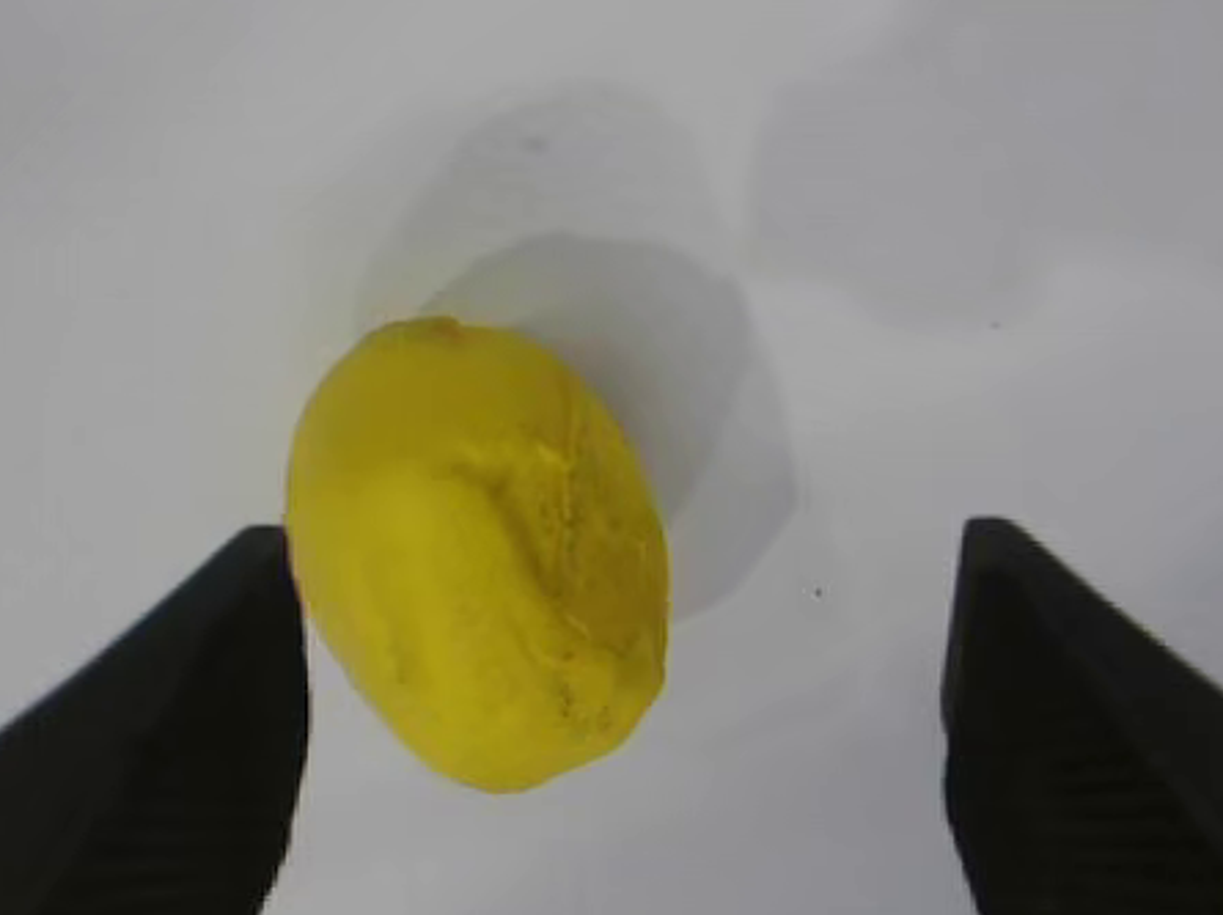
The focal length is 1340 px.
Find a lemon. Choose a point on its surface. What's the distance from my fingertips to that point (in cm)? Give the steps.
Where the fingertips would meet: pixel (622, 614), depth ≈ 12.1 cm
Lemon: pixel (474, 520), depth ≈ 17.9 cm
Forward = object depth - fingertip depth = 17.9 - 12.1 = 5.8 cm
Right of the fingertips ≈ -2.0 cm
Down from the fingertips ≈ 0.0 cm
Total distance = √(forward² + right² + down²) = √(5.8² + (-2.0)² + 0.0²) = 6.1 cm
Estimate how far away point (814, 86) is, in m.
0.219
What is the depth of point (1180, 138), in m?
0.233
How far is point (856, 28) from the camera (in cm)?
21.8
